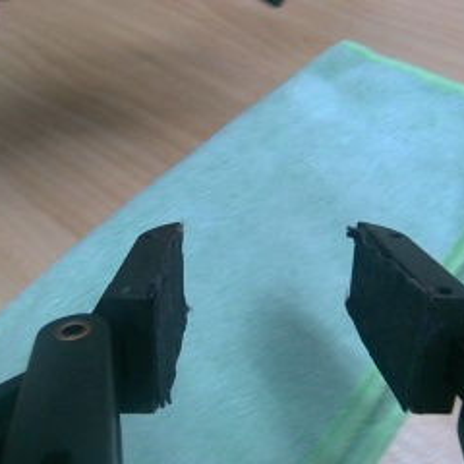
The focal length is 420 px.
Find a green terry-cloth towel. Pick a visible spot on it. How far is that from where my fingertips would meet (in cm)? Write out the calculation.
Where the fingertips would meet: pixel (266, 264), depth ≈ 11.2 cm
Green terry-cloth towel: pixel (377, 144), depth ≈ 19.5 cm
Ahead = object depth − fingertip depth = 19.5 − 11.2 = 8.3 cm
Right of the fingertips ≈ 5.9 cm
Down from the fingertips ≈ -5.0 cm
Straight-line distance = √(ahead² + right² + down²) = √(8.3² + 5.9² + (-5.0)²) = 11.3 cm
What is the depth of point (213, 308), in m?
0.153
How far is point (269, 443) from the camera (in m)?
0.125
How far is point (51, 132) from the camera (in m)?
0.220
